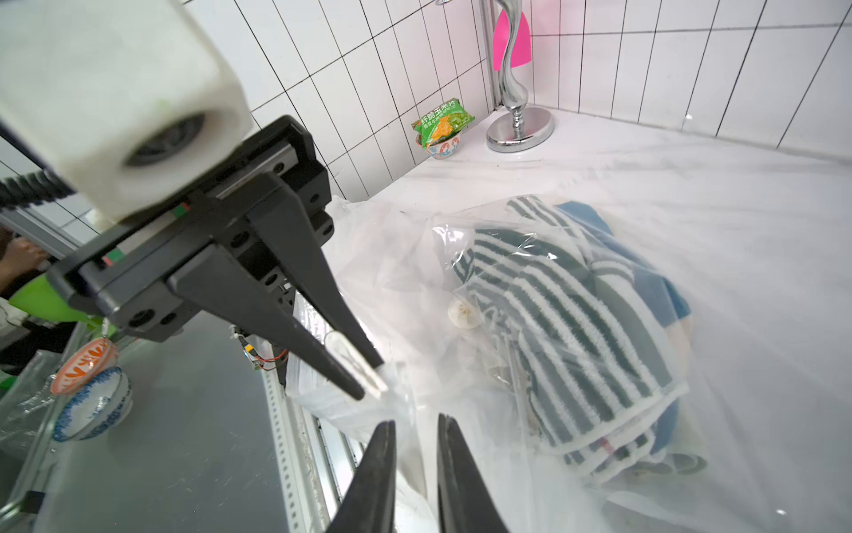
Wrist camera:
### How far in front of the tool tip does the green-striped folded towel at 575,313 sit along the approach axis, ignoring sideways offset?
The fingertips would draw level with the green-striped folded towel at 575,313 after a forward move of 16.0 centimeters.

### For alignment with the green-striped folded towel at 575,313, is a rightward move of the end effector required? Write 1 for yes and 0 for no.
1

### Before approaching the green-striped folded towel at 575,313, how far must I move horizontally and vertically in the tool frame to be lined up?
To line the gripper up with the green-striped folded towel at 575,313 in its own frame, it should move 14.2 centimeters right and 6.6 centimeters down.

